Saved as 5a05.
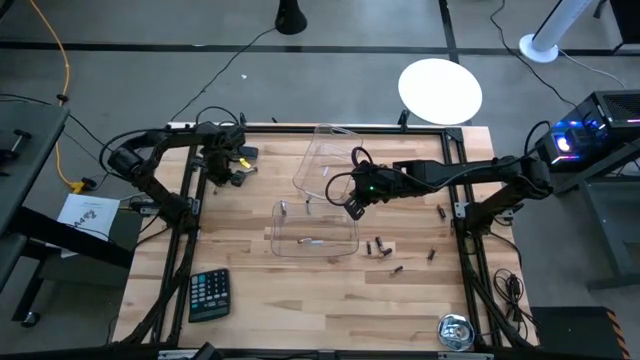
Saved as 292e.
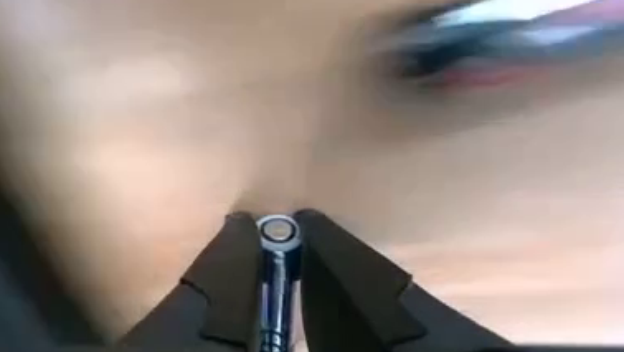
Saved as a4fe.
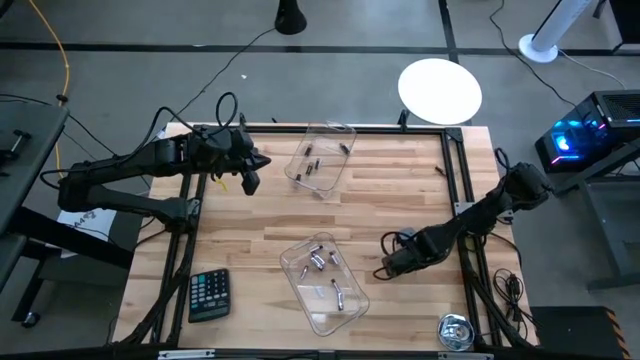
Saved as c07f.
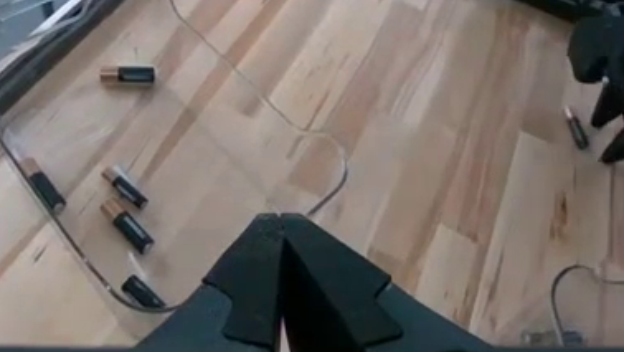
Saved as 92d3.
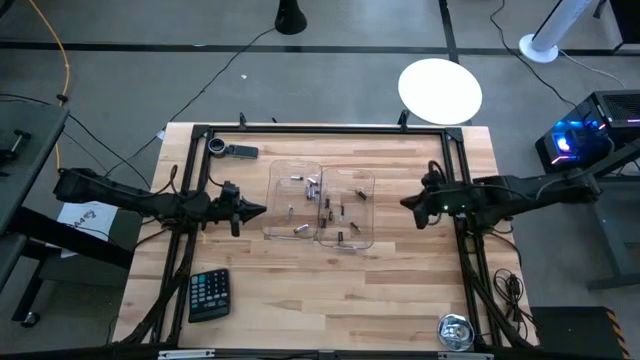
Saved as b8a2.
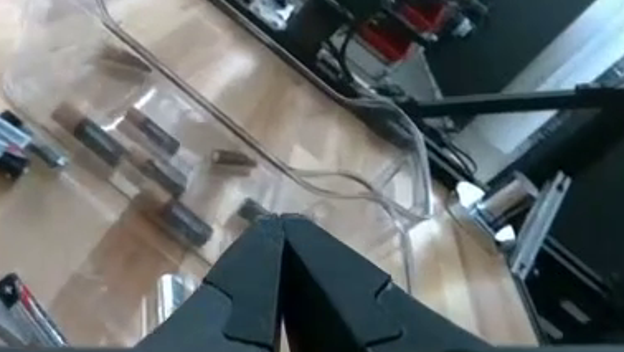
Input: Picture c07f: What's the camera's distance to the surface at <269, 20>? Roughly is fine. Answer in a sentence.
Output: It's 56cm away.
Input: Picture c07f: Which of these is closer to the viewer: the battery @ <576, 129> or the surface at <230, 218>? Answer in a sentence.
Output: The surface at <230, 218> is closer to the camera.
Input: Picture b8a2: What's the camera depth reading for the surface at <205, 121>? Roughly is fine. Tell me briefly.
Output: About 43cm from the camera.
